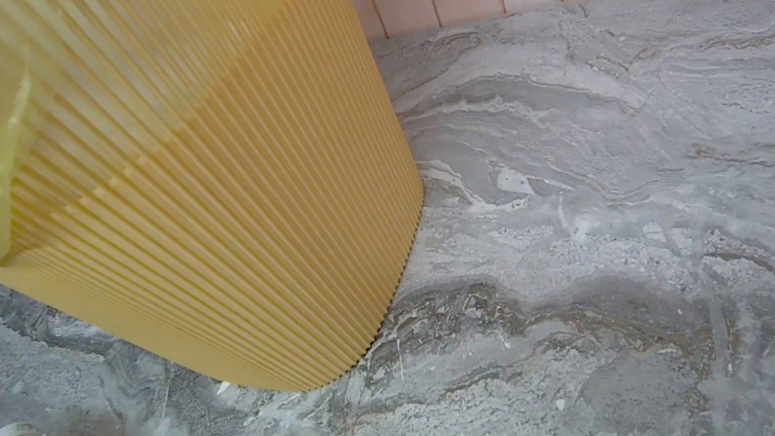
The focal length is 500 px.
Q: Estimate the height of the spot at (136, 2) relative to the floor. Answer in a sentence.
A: It's 23.5 centimetres up.
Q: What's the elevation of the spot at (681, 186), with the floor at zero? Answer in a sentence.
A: Its height is 0.0 centimetres.
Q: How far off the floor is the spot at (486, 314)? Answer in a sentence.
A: It's 0.0 centimetres up.
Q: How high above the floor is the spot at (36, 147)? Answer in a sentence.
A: It's 22.2 centimetres up.
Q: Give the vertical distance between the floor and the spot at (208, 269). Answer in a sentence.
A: It's 14.0 centimetres up.
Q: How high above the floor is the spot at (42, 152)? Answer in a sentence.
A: It's 22.0 centimetres up.
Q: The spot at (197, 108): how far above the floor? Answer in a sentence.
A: Its height is 19.6 centimetres.
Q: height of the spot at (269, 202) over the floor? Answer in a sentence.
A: Its height is 14.0 centimetres.
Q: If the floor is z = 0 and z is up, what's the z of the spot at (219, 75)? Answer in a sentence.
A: It's 19.8 centimetres up.
